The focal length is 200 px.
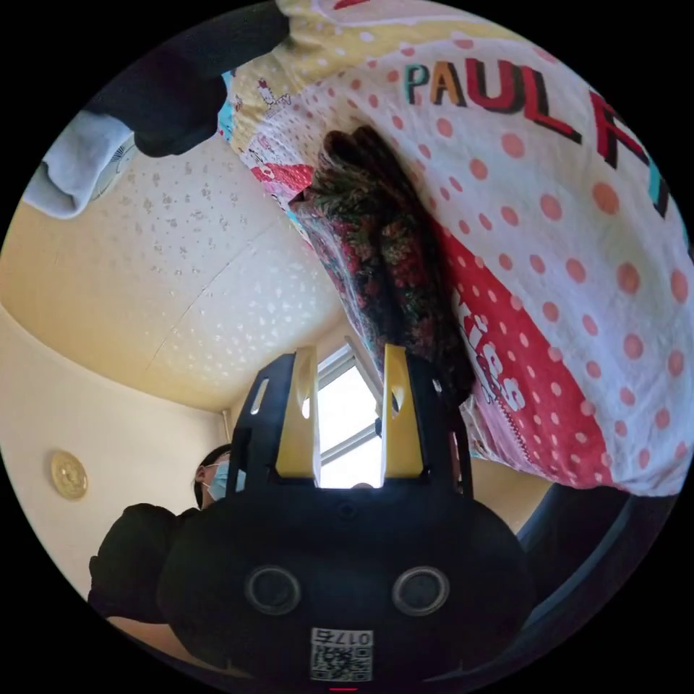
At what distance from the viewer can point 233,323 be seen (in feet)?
5.153

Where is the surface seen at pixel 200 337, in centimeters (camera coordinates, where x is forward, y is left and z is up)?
(148.6, 128.0, 15.3)

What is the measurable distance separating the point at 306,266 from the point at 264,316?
0.572 metres

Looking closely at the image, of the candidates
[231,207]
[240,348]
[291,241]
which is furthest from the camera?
[240,348]

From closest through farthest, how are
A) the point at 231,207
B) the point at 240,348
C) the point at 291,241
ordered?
the point at 231,207 → the point at 291,241 → the point at 240,348

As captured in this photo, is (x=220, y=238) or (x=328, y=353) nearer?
(x=220, y=238)

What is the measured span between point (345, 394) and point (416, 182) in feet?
6.832

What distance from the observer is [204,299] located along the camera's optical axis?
50.27 inches

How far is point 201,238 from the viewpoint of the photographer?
0.962 meters

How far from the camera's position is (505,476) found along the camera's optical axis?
1.022 meters

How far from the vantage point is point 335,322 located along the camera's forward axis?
7.059 feet

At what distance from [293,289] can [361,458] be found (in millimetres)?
1657

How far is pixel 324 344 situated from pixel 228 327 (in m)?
0.994

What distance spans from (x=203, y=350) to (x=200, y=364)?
0.209 metres

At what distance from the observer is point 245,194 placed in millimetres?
895

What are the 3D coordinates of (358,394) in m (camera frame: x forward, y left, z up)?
(2.059, -0.113, -0.406)

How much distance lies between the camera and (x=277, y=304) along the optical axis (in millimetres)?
1649

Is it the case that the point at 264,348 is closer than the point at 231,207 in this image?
No

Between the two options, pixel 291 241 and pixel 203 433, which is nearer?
pixel 291 241

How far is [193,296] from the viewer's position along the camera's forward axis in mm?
1208

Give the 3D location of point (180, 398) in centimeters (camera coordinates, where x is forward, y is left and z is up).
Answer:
(187.1, 197.3, -51.4)

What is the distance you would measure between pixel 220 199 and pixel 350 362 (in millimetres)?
1857

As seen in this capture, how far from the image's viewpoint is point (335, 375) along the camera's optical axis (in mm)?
2201
